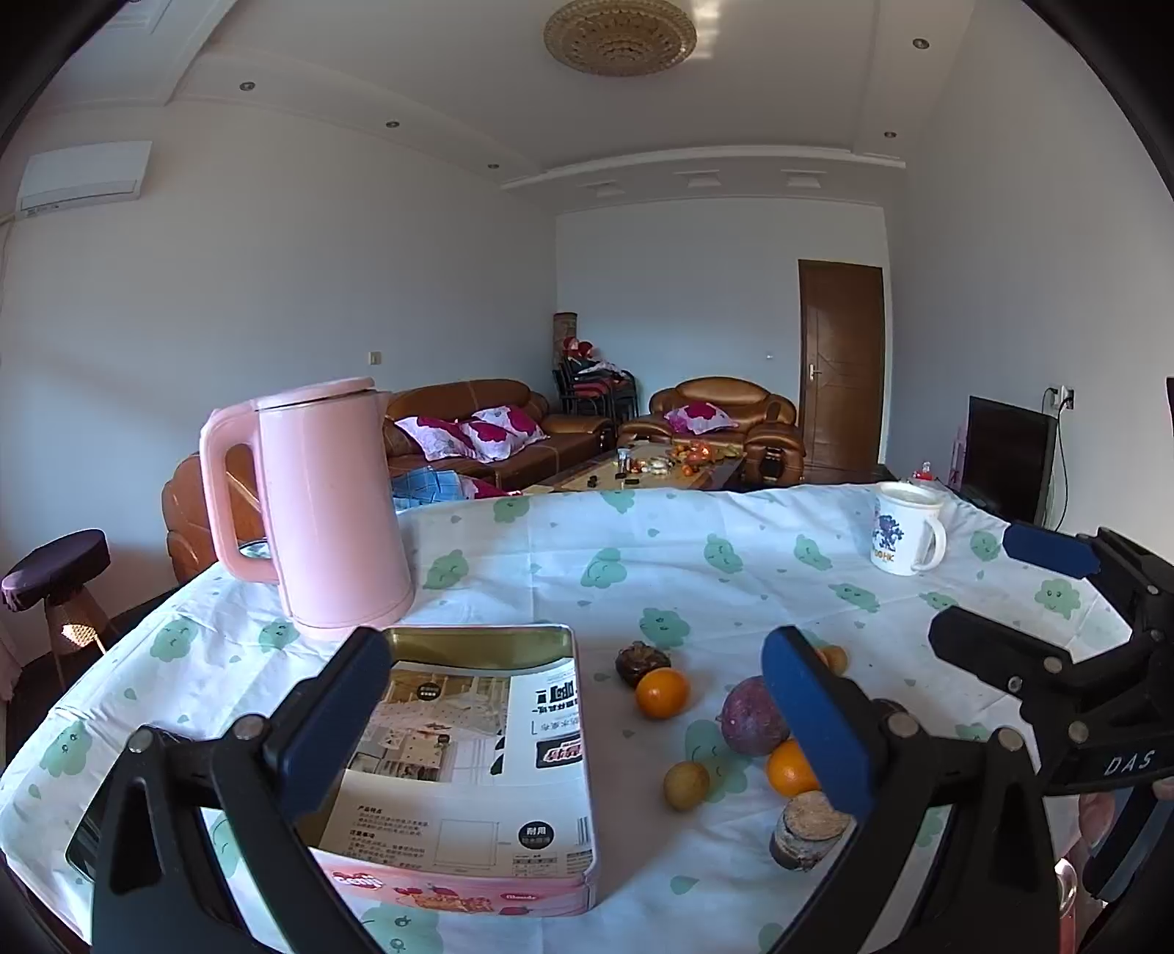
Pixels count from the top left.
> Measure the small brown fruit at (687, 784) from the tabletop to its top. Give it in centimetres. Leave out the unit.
2.3
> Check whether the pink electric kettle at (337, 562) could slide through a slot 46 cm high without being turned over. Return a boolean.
true
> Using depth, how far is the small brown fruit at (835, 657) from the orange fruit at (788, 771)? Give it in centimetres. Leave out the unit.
13.2
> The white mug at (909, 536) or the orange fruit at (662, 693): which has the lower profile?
orange fruit
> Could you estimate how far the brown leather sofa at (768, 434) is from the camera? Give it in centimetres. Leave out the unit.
327.9
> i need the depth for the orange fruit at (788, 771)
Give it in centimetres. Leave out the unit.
19.3
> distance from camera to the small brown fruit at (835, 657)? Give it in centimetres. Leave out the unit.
29.0
